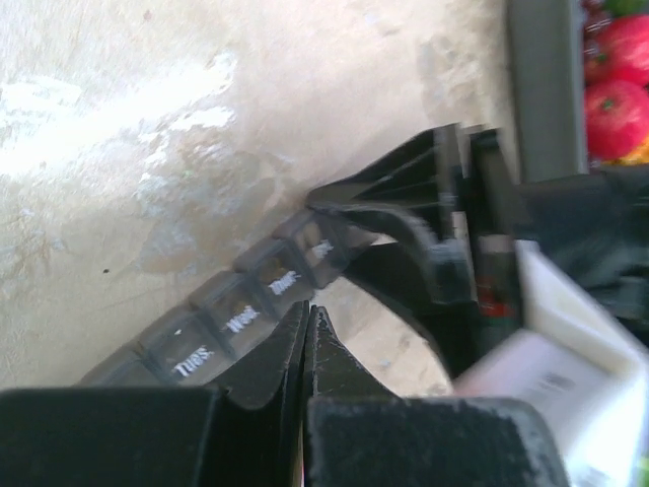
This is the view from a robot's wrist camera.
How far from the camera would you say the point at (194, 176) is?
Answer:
approximately 19.2 centimetres
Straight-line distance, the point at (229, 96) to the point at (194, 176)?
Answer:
approximately 4.5 centimetres
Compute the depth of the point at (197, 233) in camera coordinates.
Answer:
approximately 19.5 centimetres
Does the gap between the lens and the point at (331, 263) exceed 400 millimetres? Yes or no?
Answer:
no
